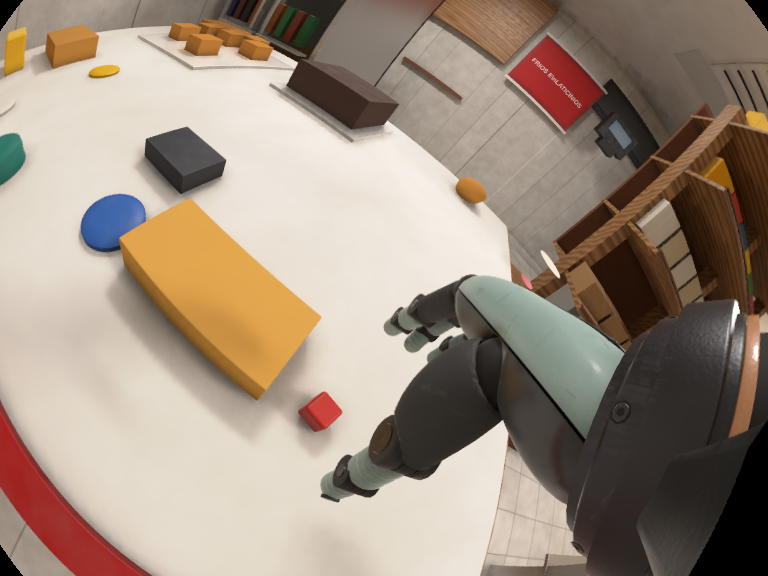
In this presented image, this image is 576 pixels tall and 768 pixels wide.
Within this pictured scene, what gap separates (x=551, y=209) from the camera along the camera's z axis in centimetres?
345.3

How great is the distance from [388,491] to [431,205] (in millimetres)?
730

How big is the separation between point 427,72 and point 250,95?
3.428 metres

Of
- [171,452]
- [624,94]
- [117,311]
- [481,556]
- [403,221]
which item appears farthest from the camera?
[624,94]

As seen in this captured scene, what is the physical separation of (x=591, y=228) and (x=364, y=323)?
151.8 centimetres

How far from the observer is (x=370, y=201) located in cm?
60.5

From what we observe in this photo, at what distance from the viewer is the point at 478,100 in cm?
299.1

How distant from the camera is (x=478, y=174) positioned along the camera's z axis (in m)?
3.600

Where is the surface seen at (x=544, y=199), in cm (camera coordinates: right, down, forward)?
(231.5, -127.6, 341.9)

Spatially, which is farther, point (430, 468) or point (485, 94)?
point (485, 94)

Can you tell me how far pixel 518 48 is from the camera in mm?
2273

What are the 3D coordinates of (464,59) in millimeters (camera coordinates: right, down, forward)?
(1065, -3023, 2704)

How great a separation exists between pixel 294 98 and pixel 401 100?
338.3 cm

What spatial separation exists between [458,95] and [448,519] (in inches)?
158.94

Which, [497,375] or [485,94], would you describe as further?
[485,94]

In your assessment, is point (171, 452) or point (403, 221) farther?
point (403, 221)

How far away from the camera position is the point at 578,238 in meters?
1.310

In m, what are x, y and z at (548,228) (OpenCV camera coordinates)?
(2.476, -0.896, 3.625)

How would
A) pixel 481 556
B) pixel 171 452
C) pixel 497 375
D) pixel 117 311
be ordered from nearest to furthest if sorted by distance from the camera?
1. pixel 497 375
2. pixel 171 452
3. pixel 117 311
4. pixel 481 556

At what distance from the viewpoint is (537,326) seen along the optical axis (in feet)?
0.209

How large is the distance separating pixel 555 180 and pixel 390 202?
3.731 meters

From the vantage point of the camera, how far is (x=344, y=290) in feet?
1.361

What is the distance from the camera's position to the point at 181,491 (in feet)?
0.512
